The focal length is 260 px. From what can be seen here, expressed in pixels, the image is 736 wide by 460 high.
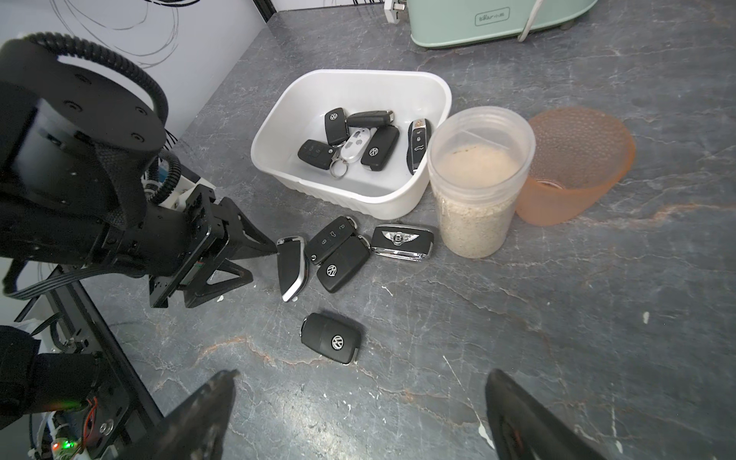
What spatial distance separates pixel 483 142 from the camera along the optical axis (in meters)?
0.169

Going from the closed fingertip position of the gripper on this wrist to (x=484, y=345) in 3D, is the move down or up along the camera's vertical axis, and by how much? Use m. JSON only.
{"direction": "down", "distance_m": 0.045}

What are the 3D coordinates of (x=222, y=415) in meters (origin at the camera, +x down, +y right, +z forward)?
(0.059, -0.046, 0.087)

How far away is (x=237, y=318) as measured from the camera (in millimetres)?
330

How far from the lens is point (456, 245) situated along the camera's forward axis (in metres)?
0.242

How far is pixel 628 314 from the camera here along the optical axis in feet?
0.663

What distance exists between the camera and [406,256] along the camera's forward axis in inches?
10.75

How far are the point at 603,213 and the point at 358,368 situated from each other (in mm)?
266

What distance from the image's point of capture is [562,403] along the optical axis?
0.195 metres

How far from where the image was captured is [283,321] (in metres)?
0.306

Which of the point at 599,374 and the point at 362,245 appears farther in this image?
the point at 362,245

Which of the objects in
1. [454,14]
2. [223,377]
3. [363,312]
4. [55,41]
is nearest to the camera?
[223,377]

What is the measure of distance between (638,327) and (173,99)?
857 millimetres

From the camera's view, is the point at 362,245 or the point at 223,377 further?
the point at 362,245

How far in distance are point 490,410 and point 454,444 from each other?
0.158 meters

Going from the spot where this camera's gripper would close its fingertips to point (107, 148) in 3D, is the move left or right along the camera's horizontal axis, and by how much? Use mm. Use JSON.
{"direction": "left", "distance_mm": 145}

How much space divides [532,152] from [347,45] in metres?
0.457

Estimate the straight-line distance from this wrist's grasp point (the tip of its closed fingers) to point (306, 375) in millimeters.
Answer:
207

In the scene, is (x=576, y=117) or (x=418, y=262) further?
(x=418, y=262)

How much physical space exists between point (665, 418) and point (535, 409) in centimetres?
20.3

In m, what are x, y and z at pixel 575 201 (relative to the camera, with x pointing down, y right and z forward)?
(-0.019, 0.157, 0.187)

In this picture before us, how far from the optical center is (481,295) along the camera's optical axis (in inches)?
9.58

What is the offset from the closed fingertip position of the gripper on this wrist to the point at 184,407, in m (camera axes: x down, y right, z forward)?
(-0.004, -0.050, -0.023)

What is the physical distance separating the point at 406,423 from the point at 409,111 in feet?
1.076

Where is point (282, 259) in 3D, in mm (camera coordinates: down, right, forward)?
(36, -98, 325)

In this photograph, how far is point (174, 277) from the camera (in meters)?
0.220

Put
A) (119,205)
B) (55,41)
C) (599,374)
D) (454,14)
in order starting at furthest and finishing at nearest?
(454,14)
(599,374)
(119,205)
(55,41)
